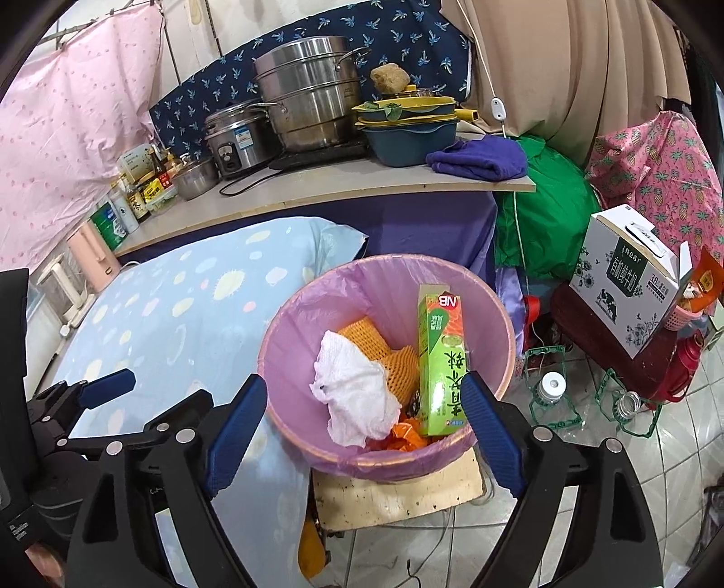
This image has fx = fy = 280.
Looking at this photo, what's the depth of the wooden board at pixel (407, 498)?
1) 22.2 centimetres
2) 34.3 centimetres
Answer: 2
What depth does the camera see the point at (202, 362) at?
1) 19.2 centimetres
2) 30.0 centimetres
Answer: 2
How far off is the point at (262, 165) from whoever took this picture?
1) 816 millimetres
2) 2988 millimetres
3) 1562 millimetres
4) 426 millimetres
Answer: 1
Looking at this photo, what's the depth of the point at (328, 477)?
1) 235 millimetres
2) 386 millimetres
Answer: 2
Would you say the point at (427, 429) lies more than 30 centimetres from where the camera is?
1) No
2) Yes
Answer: 1
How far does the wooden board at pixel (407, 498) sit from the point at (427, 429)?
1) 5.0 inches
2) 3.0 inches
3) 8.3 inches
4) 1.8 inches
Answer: 3
